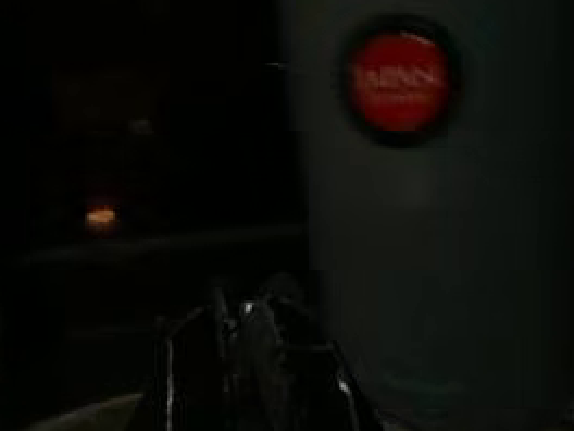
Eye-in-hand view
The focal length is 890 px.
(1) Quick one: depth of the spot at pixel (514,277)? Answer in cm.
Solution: 34.6 cm.
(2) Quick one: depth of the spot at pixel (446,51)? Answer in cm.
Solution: 31.3 cm.
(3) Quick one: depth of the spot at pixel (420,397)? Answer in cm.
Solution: 36.8 cm.
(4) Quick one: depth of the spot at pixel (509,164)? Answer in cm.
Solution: 32.8 cm.
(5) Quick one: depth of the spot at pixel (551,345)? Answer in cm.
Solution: 36.3 cm.
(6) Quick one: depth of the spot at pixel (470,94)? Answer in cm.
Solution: 31.7 cm.
